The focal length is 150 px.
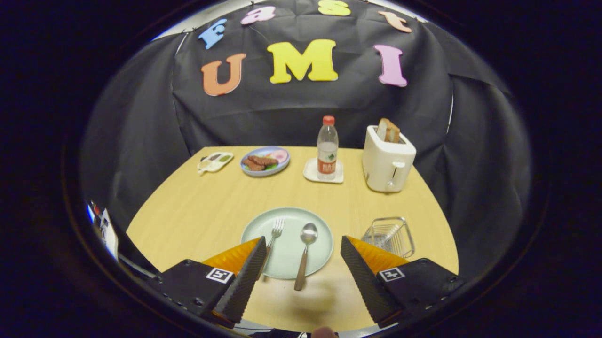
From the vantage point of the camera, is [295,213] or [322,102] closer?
[295,213]

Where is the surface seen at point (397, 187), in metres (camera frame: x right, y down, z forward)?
(0.280, 0.055, 0.397)

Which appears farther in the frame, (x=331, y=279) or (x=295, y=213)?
(x=295, y=213)

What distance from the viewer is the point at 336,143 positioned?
413 millimetres

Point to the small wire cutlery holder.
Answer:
(389, 235)

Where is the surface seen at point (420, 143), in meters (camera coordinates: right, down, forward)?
(0.677, -0.188, 0.688)

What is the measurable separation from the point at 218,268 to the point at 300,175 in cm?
46.3

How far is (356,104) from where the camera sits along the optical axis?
64.2cm

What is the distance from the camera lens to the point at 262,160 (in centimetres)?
56.0

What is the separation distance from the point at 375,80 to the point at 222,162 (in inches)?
33.31

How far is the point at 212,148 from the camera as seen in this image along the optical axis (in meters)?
0.806

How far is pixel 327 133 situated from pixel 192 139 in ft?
3.264

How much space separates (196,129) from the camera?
0.791 meters

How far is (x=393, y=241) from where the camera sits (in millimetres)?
269

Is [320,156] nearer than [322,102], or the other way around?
[320,156]

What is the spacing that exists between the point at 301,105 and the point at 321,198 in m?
0.533

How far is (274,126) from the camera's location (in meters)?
0.761

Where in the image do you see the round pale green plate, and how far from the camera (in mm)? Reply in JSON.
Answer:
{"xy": [287, 241], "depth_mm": 299}

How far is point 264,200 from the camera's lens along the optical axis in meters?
0.422
